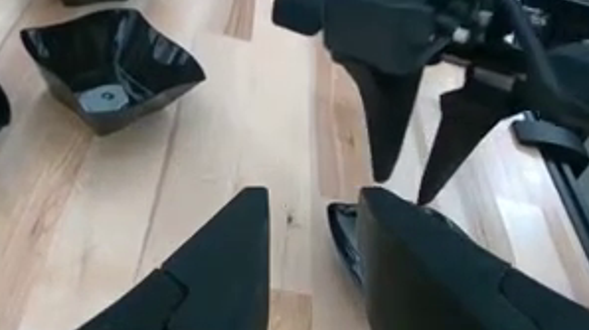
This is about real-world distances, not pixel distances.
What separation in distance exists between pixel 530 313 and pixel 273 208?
1.018 feet

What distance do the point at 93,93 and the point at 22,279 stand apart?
0.14 metres

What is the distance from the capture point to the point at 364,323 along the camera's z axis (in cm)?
33.6

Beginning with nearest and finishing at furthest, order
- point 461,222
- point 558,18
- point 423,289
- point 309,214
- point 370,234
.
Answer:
point 423,289 < point 370,234 < point 309,214 < point 461,222 < point 558,18

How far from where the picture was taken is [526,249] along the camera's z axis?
41.4 centimetres

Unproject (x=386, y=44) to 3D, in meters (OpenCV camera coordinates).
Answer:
(0.037, -0.049, 0.259)

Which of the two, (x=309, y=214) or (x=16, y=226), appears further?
(x=309, y=214)

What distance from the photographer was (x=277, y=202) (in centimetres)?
37.9

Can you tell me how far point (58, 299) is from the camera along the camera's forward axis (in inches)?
11.52

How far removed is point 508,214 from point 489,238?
1.31 inches

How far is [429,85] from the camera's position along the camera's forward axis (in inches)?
20.88

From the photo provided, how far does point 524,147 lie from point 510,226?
0.10 m

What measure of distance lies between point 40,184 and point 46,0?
0.19 metres

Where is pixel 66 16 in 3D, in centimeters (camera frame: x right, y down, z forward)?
(-16.8, -10.9, 45.5)

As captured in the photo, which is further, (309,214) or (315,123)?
(315,123)

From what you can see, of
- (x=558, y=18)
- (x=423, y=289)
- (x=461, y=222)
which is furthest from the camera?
(x=558, y=18)

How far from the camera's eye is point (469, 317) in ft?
0.22

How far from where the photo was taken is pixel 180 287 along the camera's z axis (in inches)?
2.77

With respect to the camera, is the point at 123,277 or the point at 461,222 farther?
the point at 461,222

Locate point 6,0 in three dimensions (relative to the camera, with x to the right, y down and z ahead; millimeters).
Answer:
(-210, -119, 447)

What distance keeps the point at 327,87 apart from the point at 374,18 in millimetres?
227

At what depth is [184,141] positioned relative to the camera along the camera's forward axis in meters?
0.39

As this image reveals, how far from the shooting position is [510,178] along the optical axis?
46.5 centimetres
